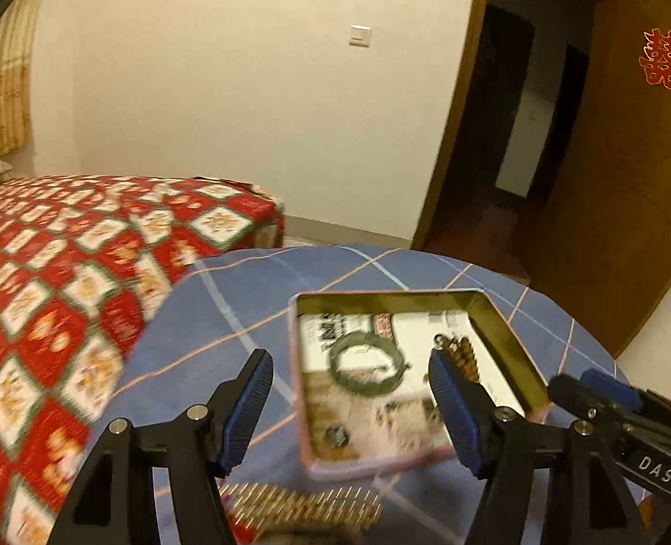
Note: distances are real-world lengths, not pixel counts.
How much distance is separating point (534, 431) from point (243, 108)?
4.788ft

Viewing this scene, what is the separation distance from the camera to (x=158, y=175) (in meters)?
1.392

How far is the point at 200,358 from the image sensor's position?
8.62 inches

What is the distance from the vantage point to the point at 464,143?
2.479 metres

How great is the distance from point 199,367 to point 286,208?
132.3 centimetres

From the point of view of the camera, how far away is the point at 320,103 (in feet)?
3.724

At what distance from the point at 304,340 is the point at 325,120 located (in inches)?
46.57

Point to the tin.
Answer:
[513, 331]

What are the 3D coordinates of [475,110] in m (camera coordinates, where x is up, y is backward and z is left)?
(1.571, -2.271, -1.331)

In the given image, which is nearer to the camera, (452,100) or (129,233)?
(129,233)

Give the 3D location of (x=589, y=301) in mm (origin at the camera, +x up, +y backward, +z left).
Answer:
(-127, -955, -1154)

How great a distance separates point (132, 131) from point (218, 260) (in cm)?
158.9

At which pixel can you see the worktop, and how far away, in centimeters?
[214,312], 25.8 centimeters

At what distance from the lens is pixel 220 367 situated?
0.218 meters

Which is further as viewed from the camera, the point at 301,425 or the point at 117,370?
the point at 117,370

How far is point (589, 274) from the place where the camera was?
97.6 cm

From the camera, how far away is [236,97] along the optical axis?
113.6cm

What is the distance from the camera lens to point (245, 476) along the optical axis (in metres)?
0.155

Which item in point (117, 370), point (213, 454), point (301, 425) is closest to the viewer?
point (213, 454)
